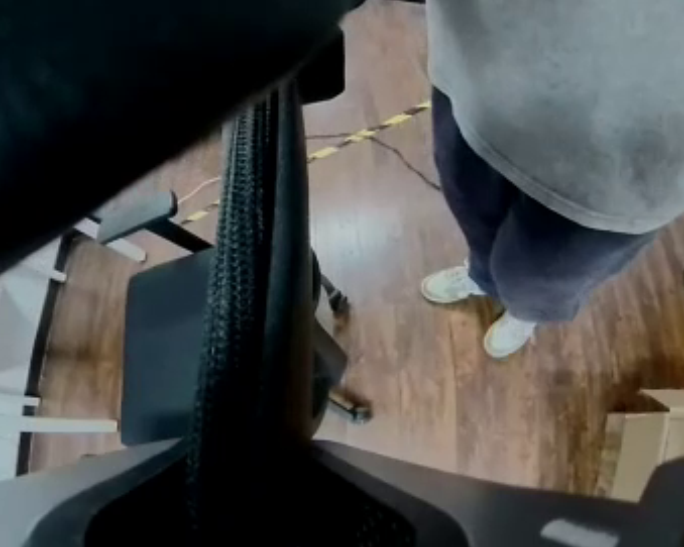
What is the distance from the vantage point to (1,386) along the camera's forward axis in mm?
947

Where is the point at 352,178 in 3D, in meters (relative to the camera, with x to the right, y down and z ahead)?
(0.049, -0.375, 1.229)

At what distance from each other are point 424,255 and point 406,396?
1.469 feet

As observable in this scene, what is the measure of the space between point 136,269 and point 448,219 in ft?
4.859

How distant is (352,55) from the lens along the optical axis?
1.555 m

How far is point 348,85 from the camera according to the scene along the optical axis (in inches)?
57.38

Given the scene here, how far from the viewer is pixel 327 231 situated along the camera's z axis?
1.163 meters

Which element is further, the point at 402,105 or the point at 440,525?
the point at 402,105

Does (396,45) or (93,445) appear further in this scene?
(396,45)

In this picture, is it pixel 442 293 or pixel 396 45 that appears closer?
pixel 442 293

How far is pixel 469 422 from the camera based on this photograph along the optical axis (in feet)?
2.707

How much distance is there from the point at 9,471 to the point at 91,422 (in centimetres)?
101.2

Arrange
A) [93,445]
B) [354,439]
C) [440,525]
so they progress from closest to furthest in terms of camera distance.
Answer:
[440,525] < [354,439] < [93,445]

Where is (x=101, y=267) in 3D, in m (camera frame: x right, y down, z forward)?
(-1.415, -0.061, 1.448)

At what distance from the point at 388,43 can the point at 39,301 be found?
8.695ft

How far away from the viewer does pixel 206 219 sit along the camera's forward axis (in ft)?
4.457

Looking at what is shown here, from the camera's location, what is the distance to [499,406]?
2.707 ft

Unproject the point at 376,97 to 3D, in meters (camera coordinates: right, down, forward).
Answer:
(0.194, -0.806, 1.376)

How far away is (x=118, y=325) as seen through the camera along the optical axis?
124.9 centimetres

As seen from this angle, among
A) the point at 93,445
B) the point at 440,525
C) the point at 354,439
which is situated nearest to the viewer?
the point at 440,525

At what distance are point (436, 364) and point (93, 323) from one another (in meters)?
1.684

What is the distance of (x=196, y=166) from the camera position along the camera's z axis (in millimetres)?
1535

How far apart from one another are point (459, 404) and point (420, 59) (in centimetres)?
151.4
